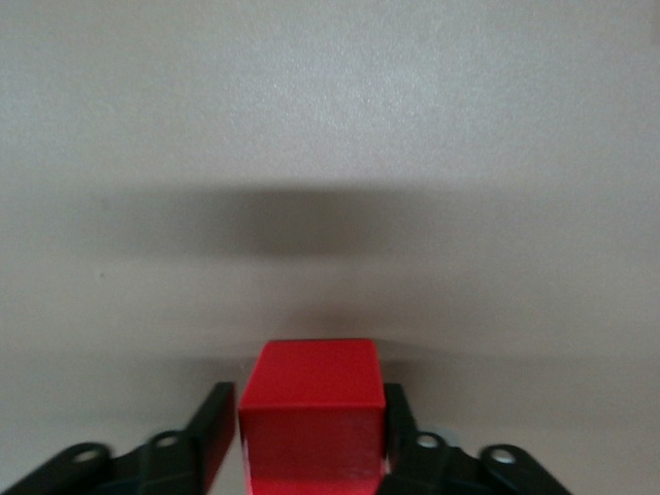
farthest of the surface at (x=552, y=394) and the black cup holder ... no black cup holder in this image
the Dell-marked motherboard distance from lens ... can't see any Dell-marked motherboard
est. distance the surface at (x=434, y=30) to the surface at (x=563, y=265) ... 107 millimetres
